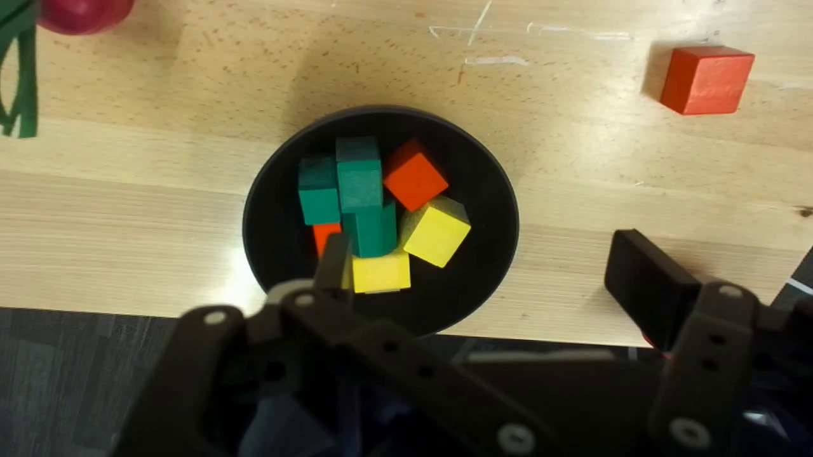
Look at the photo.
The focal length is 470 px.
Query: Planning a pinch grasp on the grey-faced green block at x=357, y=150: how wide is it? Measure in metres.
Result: About 0.026 meters.
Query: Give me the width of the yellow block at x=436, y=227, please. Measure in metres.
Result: About 0.046 meters.
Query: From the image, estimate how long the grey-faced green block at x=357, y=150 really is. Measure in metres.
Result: About 0.048 meters.
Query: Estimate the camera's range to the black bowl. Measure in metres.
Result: About 0.336 meters.
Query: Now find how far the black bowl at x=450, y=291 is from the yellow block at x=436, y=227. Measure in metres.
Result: About 0.056 meters.
